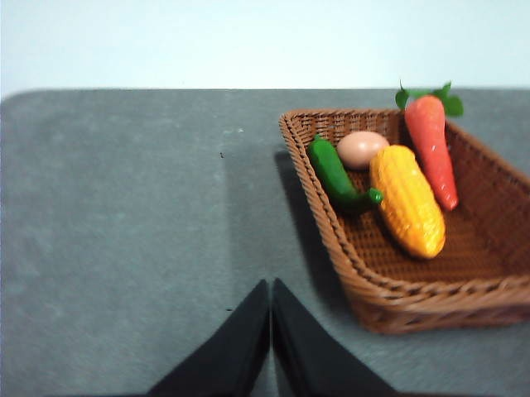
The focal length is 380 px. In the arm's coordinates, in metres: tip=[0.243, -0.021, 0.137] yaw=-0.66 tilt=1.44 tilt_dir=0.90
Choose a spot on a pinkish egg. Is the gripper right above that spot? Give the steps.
Pinkish egg: at (363, 150)
Where the gripper would land: below the image
Error right in the image ≈ 0.100 m
Error up in the image ≈ 0.284 m
Image right, in the arm's axes = (cos(yaw), sin(yaw)) = (cos(-0.66), sin(-0.66)) = (0.790, -0.613)
Image up, in the arm's axes = (-sin(yaw), cos(yaw)) = (0.613, 0.790)
Move = error right × image right + error up × image up = 0.100 × (0.790, -0.613) + 0.284 × (0.613, 0.790) = (0.253, 0.163) m
Target = tip + move = (0.243, -0.021) + (0.253, 0.163) = (0.496, 0.142) m
Distance to move = √(0.253² + 0.163²) = 0.301 m
Lined up (within 0.02 m)? 0.301 ≥ 0.02, so no
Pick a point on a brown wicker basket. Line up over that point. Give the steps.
Brown wicker basket: at (348, 256)
Where the gripper would land: below the image
Error right in the image ≈ 0.047 m
Error up in the image ≈ 0.087 m
Image right, in the arm's axes = (cos(yaw), sin(yaw)) = (cos(-0.66), sin(-0.66)) = (0.790, -0.613)
Image up, in the arm's axes = (-sin(yaw), cos(yaw)) = (0.613, 0.790)
Move = error right × image right + error up × image up = 0.047 × (0.790, -0.613) + 0.087 × (0.613, 0.790) = (0.090, 0.040) m
Target = tip + move = (0.243, -0.021) + (0.090, 0.040) = (0.333, 0.019) m
Distance to move = √(0.090² + 0.040²) = 0.098 m
Lined up already (within 0.02 m)? 0.098 ≥ 0.02, so no
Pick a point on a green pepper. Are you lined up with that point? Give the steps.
Green pepper: at (336, 174)
Where the gripper would land: below the image
Error right in the image ≈ 0.066 m
Error up in the image ≈ 0.238 m
Image right, in the arm's axes = (cos(yaw), sin(yaw)) = (cos(-0.66), sin(-0.66)) = (0.790, -0.613)
Image up, in the arm's axes = (-sin(yaw), cos(yaw)) = (0.613, 0.790)
Move = error right × image right + error up × image up = 0.066 × (0.790, -0.613) + 0.238 × (0.613, 0.790) = (0.198, 0.148) m
Target = tip + move = (0.243, -0.021) + (0.198, 0.148) = (0.441, 0.127) m
Distance to move = √(0.198² + 0.148²) = 0.247 m
Lined up (within 0.02 m)? 0.247 ≥ 0.02, so no
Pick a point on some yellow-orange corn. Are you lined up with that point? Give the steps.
Yellow-orange corn: at (407, 200)
Where the gripper would land: below the image
Error right in the image ≈ 0.112 m
Error up in the image ≈ 0.174 m
Image right, in the arm's axes = (cos(yaw), sin(yaw)) = (cos(-0.66), sin(-0.66)) = (0.790, -0.613)
Image up, in the arm's axes = (-sin(yaw), cos(yaw)) = (0.613, 0.790)
Move = error right × image right + error up × image up = 0.112 × (0.790, -0.613) + 0.174 × (0.613, 0.790) = (0.195, 0.069) m
Target = tip + move = (0.243, -0.021) + (0.195, 0.069) = (0.438, 0.048) m
Distance to move = √(0.195² + 0.069²) = 0.207 m
Lined up (within 0.02 m)? 0.207 ≥ 0.02, so no
